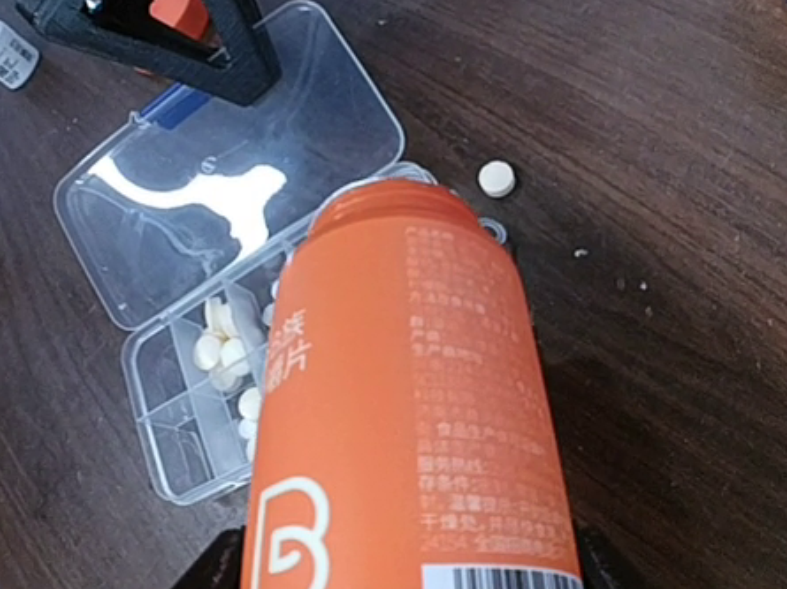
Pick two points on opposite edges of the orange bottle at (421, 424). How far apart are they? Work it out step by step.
Real size ~ 4.4 cm
Edge pixels: (262, 424), (550, 424)
Size in the image = 550 - 262 = 288 px
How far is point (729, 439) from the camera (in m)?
0.140
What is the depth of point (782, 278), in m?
0.150
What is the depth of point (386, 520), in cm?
6.6
